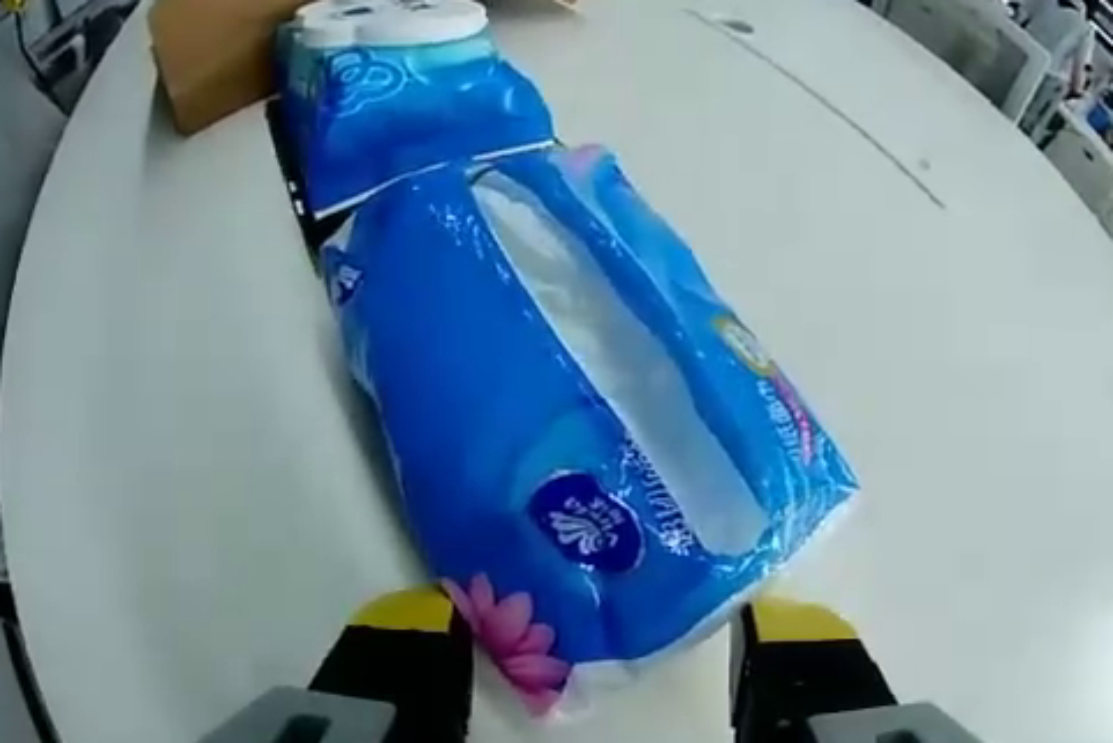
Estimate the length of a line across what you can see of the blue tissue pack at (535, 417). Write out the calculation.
Physical size ≈ 8.3 cm
Endpoints: (405, 510), (714, 292)
Size in the image = √((714 − 405)² + (510 − 292)²) = 378 px
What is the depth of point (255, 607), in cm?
10.2
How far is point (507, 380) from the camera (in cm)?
9.3
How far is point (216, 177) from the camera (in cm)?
17.4
